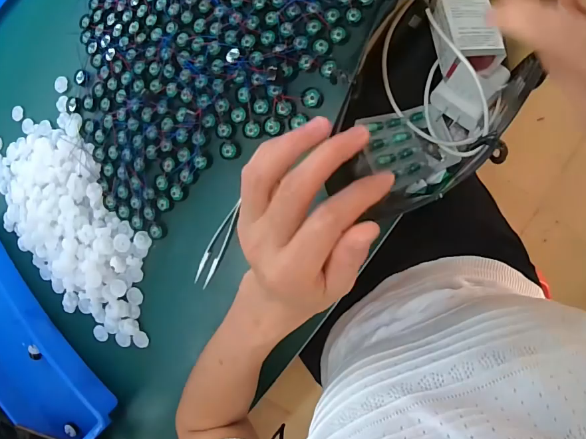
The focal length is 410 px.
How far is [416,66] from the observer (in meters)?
0.312

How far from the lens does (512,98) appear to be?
224mm

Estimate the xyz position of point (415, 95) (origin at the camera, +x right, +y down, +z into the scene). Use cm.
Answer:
(9.9, -10.1, 31.2)

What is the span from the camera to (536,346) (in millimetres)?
246

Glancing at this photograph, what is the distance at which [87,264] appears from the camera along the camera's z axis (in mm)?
445

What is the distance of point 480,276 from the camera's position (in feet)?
1.490

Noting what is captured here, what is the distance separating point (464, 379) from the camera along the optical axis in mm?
261

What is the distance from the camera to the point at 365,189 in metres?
0.216

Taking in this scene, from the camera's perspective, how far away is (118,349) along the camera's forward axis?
475 millimetres

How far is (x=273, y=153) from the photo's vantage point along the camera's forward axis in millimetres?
216
